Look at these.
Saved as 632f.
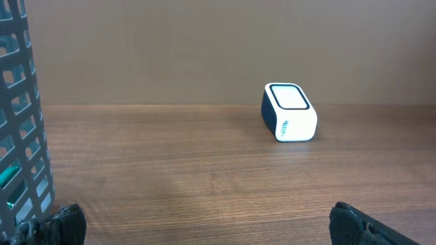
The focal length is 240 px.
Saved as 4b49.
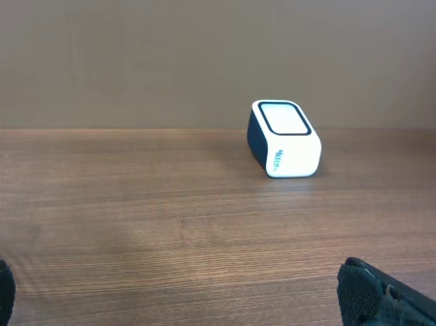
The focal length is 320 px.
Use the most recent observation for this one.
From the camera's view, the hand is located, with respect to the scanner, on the left.
